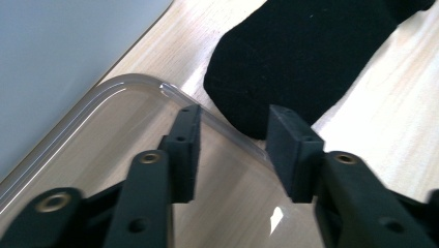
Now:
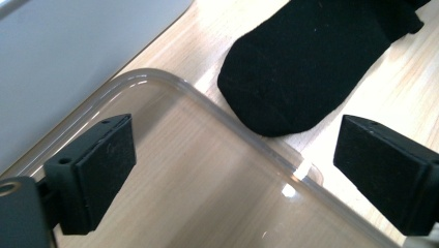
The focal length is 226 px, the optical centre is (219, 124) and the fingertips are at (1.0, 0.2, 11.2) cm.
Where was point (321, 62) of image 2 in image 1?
[318, 52]
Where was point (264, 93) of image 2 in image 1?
[254, 92]
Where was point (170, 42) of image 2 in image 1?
[154, 43]
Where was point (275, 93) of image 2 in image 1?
[267, 91]
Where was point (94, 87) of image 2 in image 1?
[76, 98]
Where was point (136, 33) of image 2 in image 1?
[115, 39]
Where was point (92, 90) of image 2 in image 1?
[74, 101]
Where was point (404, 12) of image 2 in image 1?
out of view
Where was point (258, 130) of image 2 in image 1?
[249, 133]
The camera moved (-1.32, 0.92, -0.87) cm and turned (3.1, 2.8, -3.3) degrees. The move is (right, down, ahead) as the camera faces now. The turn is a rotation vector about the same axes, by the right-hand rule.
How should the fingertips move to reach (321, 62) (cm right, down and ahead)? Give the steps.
Match in image 1: (318, 52)
Lens distortion: small
With the camera's turn undone = (318, 52) rotated by (-3.1, -2.8, 3.3) degrees = (307, 72)
Parallax in x = 307 - 321 = -14 px
Pixels from centre = 307 - 219 = 88 px
Depth = (focal length · move right - pixels from centre · move ahead) / parallax = (226 · (-1.32) - 88 · (-0.87)) / (-14) = (-298.32 - (-76.56)) / (-14) = -221.76 / (-14) = 15.8 cm
Right of the camera = (x - centre x) · depth / focal length = (321 - 219) · 15.8 / 226 = 7.1 cm
Down from the camera = (y - centre y) · depth / focal length = (62 - 124) · 15.8 / 226 = -4.3 cm
Offset = (right, down, depth) - fingertips = (7.1, -4.3, 15.8) - (1.0, 0.2, 11.2) = (6.1, -4.5, 4.6) cm
Between the fingers? no
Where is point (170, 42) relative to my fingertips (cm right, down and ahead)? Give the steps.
Match in image 1: (154, 43)
Lens distortion: small
With the camera's turn undone = (154, 43) rotated by (-3.1, -2.8, 3.3) degrees = (148, 52)
Parallax in x = 148 - 170 = -22 px
Pixels from centre = 148 - 219 = -71 px
Depth = (focal length · move right - pixels from centre · move ahead) / parallax = (226 · (-1.32) - (-71) · (-0.87)) / (-22) = (-298.32 - 61.77) / (-22) = -360.09 / (-22) = 16.4 cm
Right of the camera = (x - centre x) · depth / focal length = (170 - 219) · 16.4 / 226 = -3.6 cm
Down from the camera = (y - centre y) · depth / focal length = (42 - 124) · 16.4 / 226 = -6.0 cm
Offset = (right, down, depth) - fingertips = (-3.6, -6.0, 16.4) - (1.0, 0.2, 11.2) = (-4.6, -6.2, 5.2) cm
Between the fingers? no
